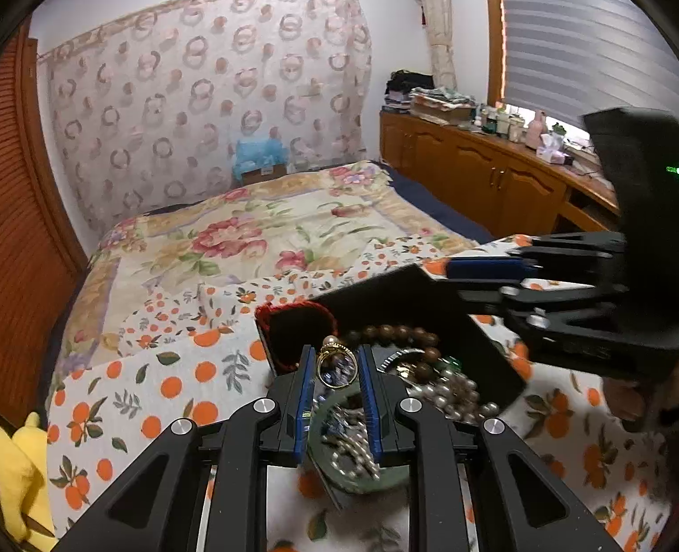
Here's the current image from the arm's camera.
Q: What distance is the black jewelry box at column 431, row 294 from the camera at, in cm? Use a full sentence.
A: The z-distance from the camera to the black jewelry box at column 431, row 294 is 19.7 cm.
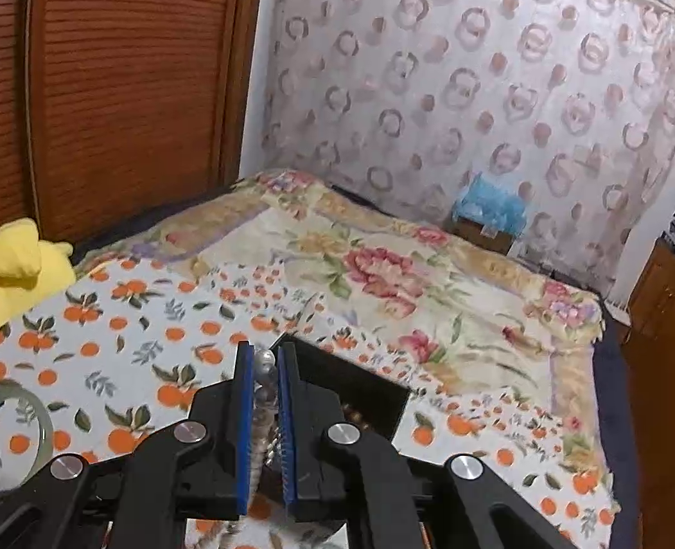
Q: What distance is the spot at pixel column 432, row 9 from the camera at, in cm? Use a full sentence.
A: The z-distance from the camera to the spot at pixel column 432, row 9 is 162.9 cm.
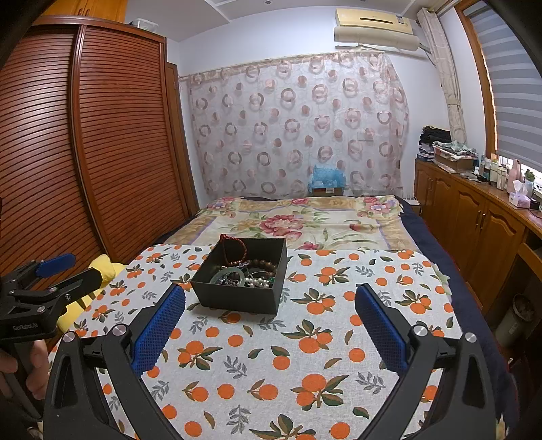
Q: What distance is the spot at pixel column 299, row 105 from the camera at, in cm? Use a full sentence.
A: The z-distance from the camera to the spot at pixel column 299, row 105 is 178.8 cm.
